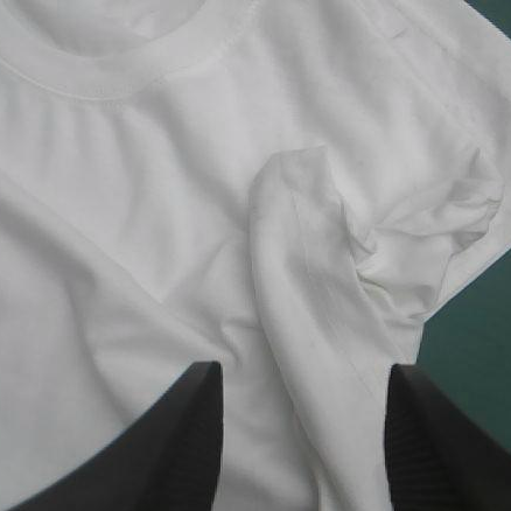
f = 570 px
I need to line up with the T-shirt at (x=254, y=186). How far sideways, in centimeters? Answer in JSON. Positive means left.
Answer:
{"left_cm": 2.2}
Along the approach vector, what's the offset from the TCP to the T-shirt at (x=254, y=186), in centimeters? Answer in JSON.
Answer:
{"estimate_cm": 16.1}
